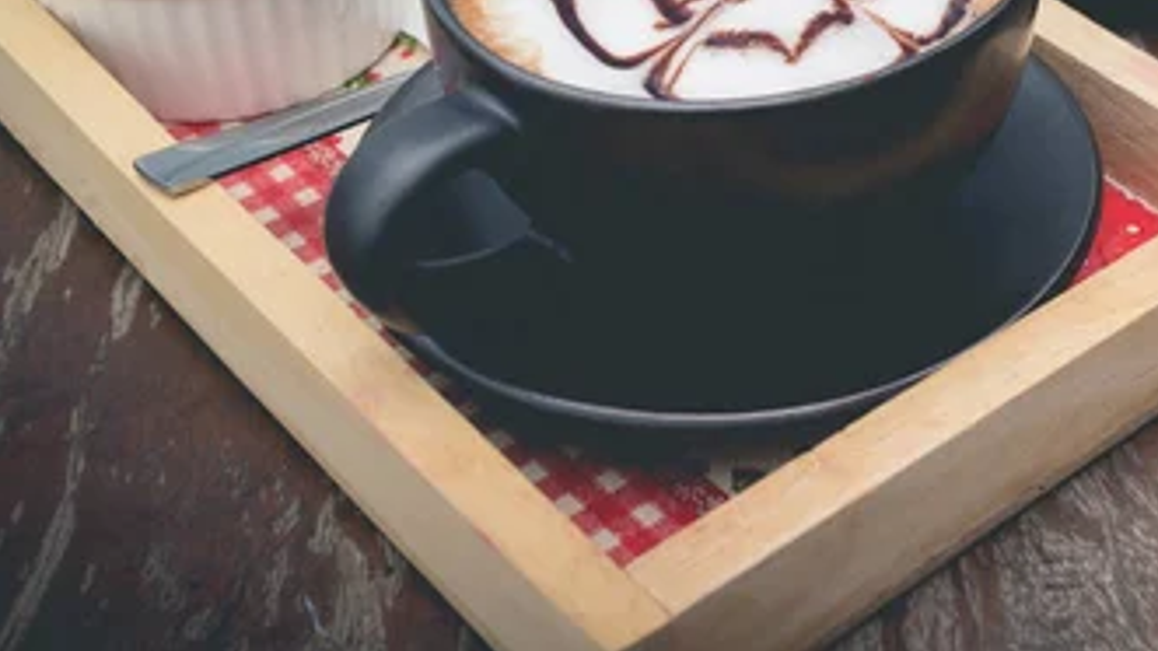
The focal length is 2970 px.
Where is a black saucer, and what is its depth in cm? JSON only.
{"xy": [771, 341], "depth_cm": 52.4}
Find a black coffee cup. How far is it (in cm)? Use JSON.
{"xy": [690, 148], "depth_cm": 49.1}
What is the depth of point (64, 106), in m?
0.58
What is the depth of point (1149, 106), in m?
0.59
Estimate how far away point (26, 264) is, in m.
0.58
